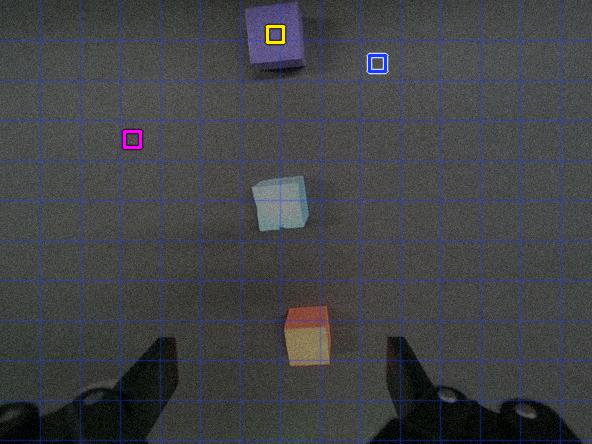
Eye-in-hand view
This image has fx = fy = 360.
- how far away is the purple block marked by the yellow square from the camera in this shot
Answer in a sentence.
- The estimated depth of the purple block marked by the yellow square from the camera is 41.0 cm.
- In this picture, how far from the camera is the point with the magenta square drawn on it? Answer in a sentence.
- The point with the magenta square drawn on it is at a depth of 52.3 cm.
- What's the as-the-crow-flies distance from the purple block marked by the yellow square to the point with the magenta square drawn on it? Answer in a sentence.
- The direct distance between the purple block marked by the yellow square and the point with the magenta square drawn on it works out to 26.3 cm.
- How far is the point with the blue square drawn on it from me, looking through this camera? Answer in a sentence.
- Measured from the camera, the point with the blue square drawn on it is 46.2 cm away.
